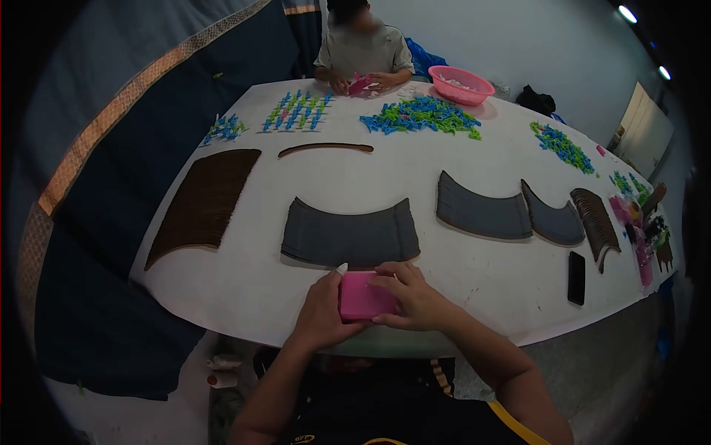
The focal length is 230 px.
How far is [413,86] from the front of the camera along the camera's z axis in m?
0.94

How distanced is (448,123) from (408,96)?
0.26 m

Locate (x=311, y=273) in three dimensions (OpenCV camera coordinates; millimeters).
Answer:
(-91, 102, 463)

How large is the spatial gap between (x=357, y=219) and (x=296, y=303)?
0.761 feet

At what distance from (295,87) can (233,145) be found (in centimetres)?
47.9

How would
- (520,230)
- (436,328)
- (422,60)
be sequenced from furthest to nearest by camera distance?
(422,60) > (520,230) > (436,328)

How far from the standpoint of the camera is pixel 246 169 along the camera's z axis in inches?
24.69

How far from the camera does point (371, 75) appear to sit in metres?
0.82

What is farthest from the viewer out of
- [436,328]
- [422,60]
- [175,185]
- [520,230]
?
[422,60]

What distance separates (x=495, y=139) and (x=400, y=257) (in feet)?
2.19

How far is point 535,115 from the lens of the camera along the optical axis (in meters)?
0.92

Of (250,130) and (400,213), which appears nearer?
(400,213)

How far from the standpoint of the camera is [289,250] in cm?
48.8

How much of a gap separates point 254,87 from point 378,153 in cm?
87.1

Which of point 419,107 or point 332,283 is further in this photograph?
point 419,107

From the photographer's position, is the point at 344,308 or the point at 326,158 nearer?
the point at 344,308

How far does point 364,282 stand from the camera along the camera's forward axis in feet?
1.32

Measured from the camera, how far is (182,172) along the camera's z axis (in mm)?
648

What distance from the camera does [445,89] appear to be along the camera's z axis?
2.804 feet

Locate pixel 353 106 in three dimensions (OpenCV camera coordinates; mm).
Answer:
(-5, -481, 834)

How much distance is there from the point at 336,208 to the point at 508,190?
0.52 meters

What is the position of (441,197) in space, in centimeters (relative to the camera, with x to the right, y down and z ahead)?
(22.7, -7.1, 56.2)

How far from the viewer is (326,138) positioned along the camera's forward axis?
70.4cm
